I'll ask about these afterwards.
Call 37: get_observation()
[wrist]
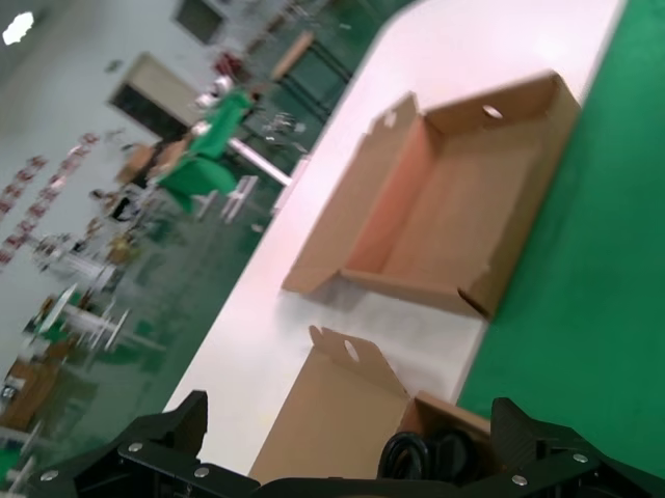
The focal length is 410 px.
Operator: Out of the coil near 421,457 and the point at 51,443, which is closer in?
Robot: the coil near 421,457
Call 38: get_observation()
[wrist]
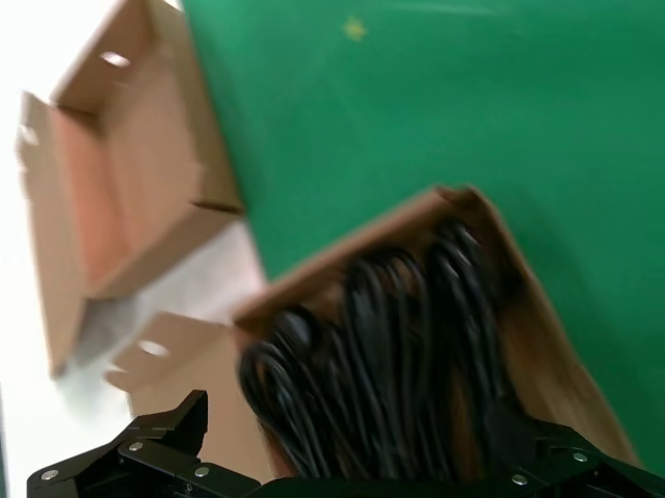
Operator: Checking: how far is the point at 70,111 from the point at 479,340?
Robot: about 1.7 ft
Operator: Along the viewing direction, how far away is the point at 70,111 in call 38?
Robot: about 1.5 ft
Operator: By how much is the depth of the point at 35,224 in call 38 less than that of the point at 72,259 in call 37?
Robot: 16.3 ft
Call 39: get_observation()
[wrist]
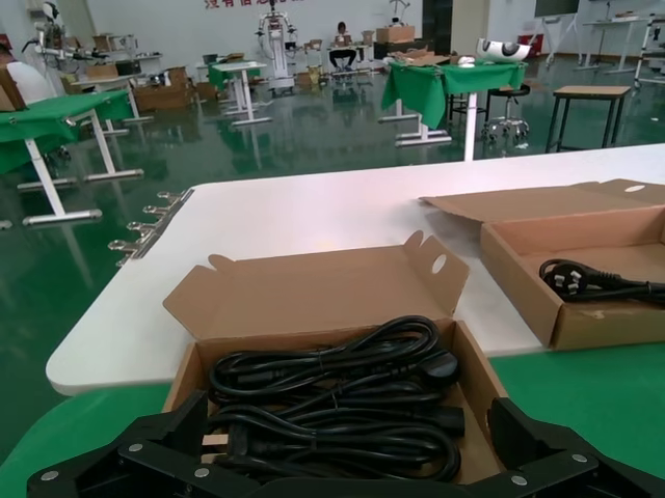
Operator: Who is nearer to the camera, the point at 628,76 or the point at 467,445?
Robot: the point at 467,445
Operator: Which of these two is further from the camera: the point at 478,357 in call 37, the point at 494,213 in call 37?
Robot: the point at 494,213 in call 37
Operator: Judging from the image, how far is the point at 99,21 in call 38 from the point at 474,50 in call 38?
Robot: about 1.6 ft
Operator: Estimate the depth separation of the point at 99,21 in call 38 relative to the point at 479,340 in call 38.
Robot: about 1.0 ft
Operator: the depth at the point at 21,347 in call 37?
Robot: about 17.8 ft
